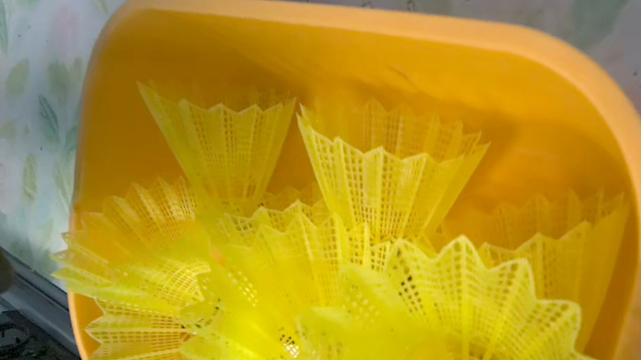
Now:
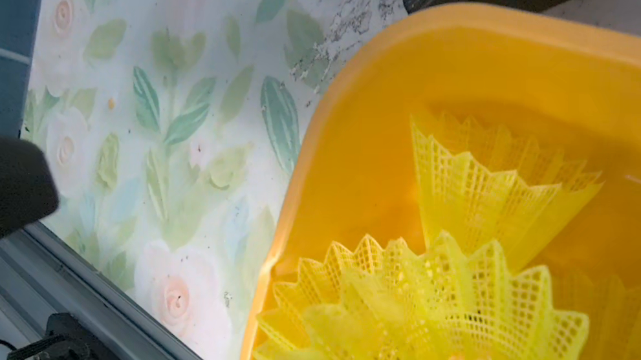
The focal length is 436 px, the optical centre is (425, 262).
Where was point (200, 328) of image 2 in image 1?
hidden
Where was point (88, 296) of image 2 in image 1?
[28, 292]
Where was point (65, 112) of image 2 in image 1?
out of view
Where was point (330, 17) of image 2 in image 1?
hidden
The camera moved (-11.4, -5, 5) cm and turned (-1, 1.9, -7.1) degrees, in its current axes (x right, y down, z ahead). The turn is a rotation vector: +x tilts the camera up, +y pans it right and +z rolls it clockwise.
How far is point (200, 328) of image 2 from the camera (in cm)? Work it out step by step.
In image 1: hidden, so can't triangulate
Depth ≈ 26.7 cm
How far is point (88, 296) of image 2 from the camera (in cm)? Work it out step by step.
In image 1: (28, 292)
Lens distortion: small
With the camera's turn undone = (28, 292) rotated by (1, -1.9, 7.1) degrees = (1, 233)
Disparity in x = 1 - 88 = -87 px
Pixels from centre = 1 - 425 = -424 px
Depth = (focal length * move right - pixels from centre * move ahead) / disparity = (436 * (-11.4) - (-424) * 5) / (-87) = (-4970.4 - (-2120)) / (-87) = -2850.4 / (-87) = 32.8 cm
